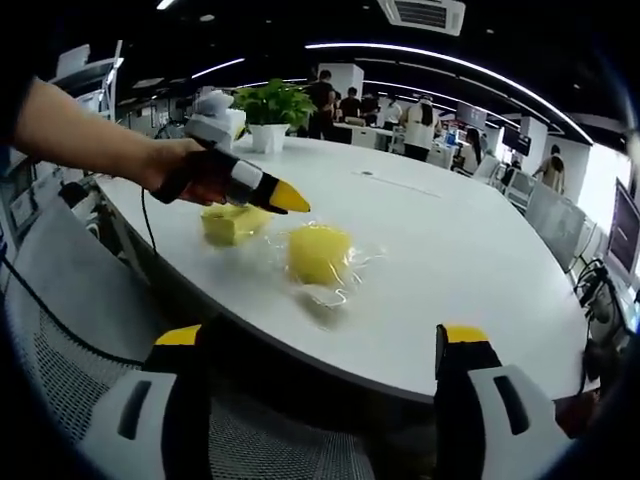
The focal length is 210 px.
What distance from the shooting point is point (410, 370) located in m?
0.157

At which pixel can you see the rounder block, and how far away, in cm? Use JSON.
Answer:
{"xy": [320, 252], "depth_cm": 24.0}

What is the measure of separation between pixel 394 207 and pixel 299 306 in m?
0.333

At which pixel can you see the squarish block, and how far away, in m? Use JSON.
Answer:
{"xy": [230, 224], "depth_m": 0.282}

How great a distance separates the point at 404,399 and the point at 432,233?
31.5cm

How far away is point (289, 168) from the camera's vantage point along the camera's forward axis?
0.644 meters

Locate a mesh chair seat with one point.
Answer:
[260, 445]

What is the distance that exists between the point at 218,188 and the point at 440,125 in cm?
297.9

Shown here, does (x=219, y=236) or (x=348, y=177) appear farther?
(x=348, y=177)

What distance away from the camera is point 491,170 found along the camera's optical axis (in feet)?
6.564

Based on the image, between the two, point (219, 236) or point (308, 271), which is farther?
point (219, 236)

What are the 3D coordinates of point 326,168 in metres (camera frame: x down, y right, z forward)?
(-0.224, 0.017, 0.674)

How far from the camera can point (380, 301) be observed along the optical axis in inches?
9.11

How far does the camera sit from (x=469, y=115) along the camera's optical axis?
219.1 centimetres

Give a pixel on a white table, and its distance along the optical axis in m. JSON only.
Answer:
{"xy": [455, 260], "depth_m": 0.305}

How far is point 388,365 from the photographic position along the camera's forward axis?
0.536 ft

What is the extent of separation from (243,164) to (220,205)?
0.436ft

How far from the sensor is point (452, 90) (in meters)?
4.168

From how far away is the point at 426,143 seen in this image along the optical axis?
2272 millimetres

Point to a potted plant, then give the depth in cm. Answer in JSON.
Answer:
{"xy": [272, 108], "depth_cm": 68.3}

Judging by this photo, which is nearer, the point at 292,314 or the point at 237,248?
the point at 292,314

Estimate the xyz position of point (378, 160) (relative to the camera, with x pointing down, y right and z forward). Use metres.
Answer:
(-0.334, 0.252, 0.867)
